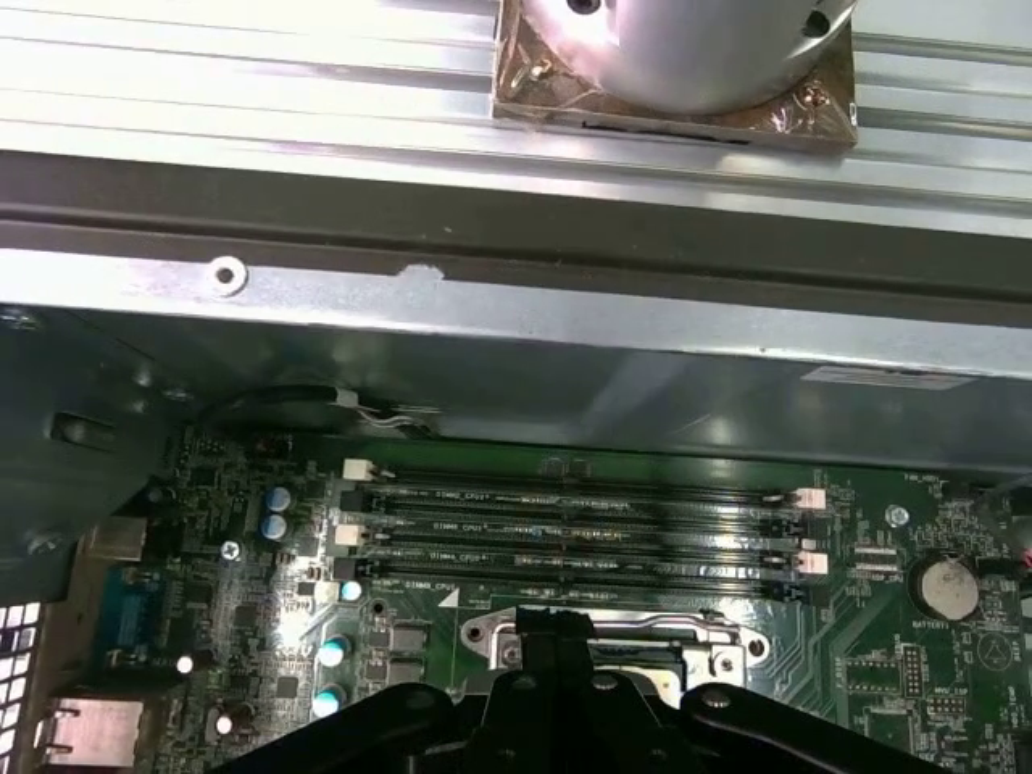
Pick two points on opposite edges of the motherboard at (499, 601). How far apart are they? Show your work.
Real size: about 30.7 cm
Opposite edges: (103, 602), (1019, 600)
Size in pixels = sqrt((1019 - 103)^2 + (602 - 600)^2) = 916 px
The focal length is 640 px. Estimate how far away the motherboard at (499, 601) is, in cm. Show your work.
Depth = focal length * real size / size in pixels = 640 * 30.7 / 916 = 21.4 cm
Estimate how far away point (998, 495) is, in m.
0.229
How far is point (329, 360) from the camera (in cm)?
14.9
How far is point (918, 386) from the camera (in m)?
0.132
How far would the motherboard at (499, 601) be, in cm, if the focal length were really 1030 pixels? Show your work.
Depth = focal length * real size / size in pixels = 1030 * 30.7 / 916 = 34.5 cm
